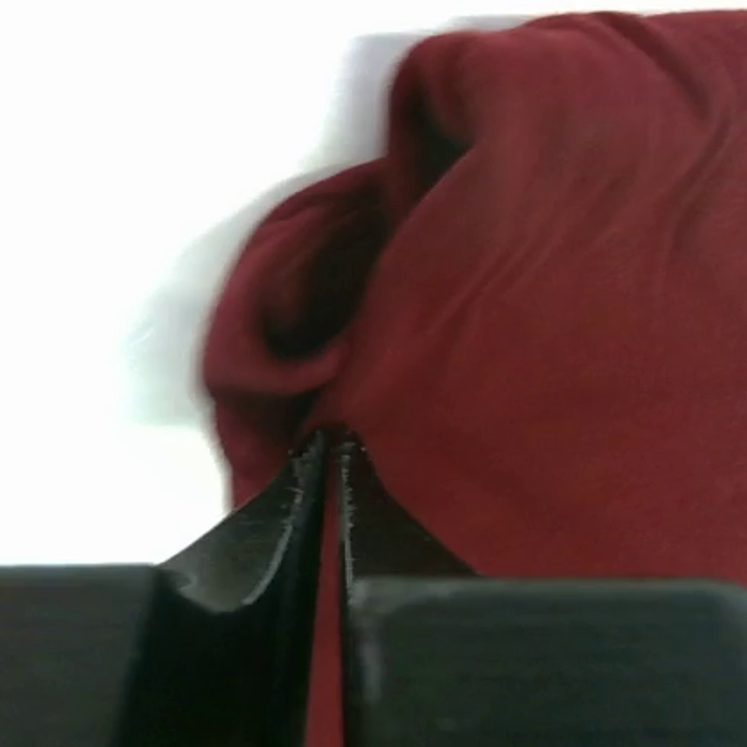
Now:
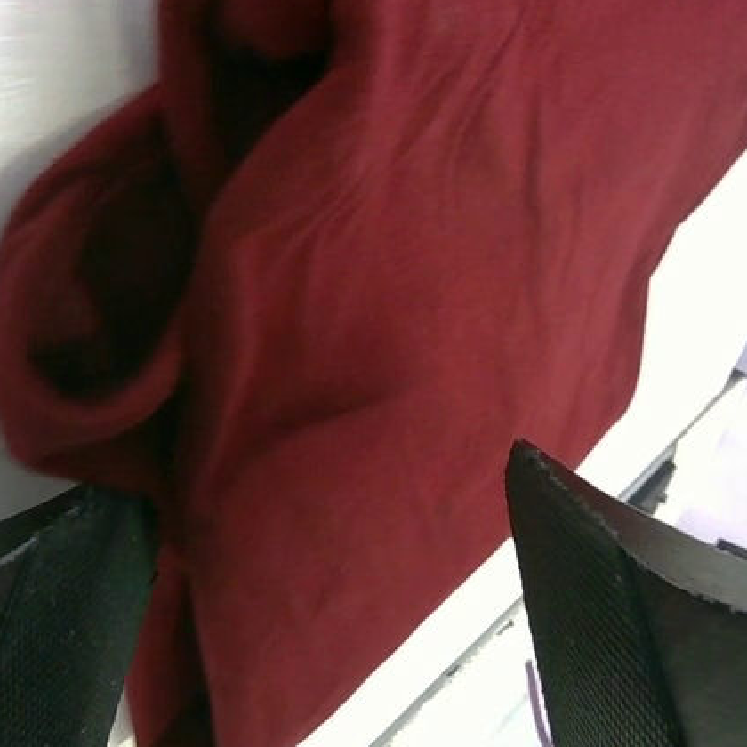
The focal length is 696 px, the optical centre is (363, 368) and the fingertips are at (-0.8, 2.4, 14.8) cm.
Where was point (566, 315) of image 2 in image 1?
out of view
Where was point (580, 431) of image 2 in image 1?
out of view
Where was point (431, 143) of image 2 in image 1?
[613, 245]
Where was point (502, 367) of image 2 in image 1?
[706, 512]
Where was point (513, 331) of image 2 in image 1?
[729, 479]
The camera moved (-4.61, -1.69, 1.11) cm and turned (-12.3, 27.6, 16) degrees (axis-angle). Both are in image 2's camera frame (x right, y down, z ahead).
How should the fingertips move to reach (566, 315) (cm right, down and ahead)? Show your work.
Same point in image 1: out of view, so can't triangulate
Depth ≈ 22.2 cm
Right of the camera = (x − centre x) × depth / focal length = (566 − 363) × 22.2 / 696 = 6.5 cm
Down from the camera = (y − centre y) × depth / focal length = (315 − 368) × 22.2 / 696 = -1.7 cm
From the fingertips = (right, down, depth) − fingertips = (6.5, -1.7, 22.2) − (-0.8, 2.4, 14.8) = (7.3, -4.1, 7.4) cm
Would closing now pinch that exact spot? no
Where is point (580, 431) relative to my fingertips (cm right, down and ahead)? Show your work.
Same point in image 1: out of view, so can't triangulate
Depth ≈ 29.2 cm
Right of the camera = (x − centre x) × depth / focal length = (580 − 363) × 29.2 / 696 = 9.1 cm
Down from the camera = (y − centre y) × depth / focal length = (431 − 368) × 29.2 / 696 = 2.6 cm
From the fingertips = (right, down, depth) − fingertips = (9.1, 2.6, 29.2) − (-0.8, 2.4, 14.8) = (9.9, 0.2, 14.4) cm
Would closing now pinch that exact spot? no
